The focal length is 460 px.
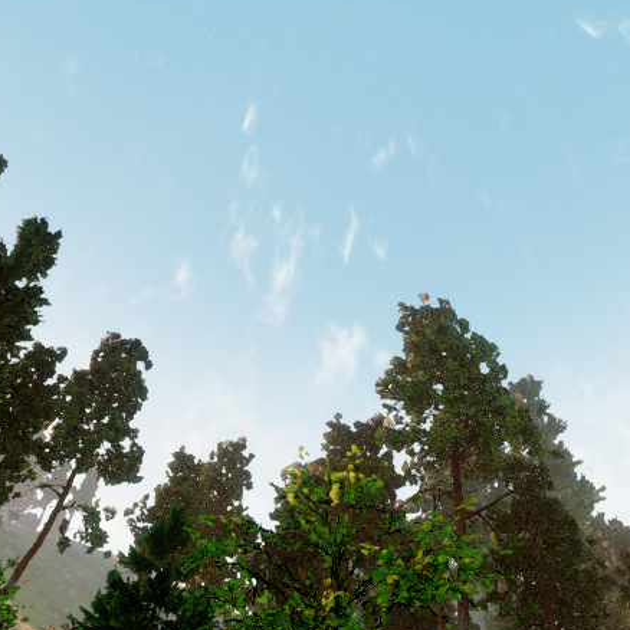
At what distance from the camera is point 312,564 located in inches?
1549

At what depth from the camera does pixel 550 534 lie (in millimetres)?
41938

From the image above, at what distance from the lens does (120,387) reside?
4219cm

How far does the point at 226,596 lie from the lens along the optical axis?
16.1 metres

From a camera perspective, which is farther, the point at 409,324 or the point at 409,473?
the point at 409,324

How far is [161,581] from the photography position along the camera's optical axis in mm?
20722

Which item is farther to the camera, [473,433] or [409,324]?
[409,324]

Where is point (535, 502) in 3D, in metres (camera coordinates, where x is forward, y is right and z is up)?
(48.10, 24.27, -20.78)

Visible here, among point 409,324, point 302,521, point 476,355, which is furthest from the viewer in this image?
point 409,324

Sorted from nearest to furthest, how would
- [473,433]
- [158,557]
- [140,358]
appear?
[158,557] < [473,433] < [140,358]

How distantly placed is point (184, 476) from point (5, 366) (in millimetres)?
20986

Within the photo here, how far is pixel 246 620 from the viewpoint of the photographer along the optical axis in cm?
1371

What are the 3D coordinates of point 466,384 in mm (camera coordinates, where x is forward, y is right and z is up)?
(50275, 17012, -8033)

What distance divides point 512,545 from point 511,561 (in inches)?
254

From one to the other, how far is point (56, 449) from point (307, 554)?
874 inches

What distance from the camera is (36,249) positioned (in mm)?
42217

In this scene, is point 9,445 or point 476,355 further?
point 476,355

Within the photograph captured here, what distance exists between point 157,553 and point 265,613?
1248 centimetres

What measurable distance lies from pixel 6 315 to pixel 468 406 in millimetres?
40662

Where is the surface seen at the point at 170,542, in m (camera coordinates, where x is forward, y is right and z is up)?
(23.26, -7.46, -11.93)

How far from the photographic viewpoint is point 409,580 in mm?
12136

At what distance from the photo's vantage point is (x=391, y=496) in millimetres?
51772

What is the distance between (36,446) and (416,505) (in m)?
53.7
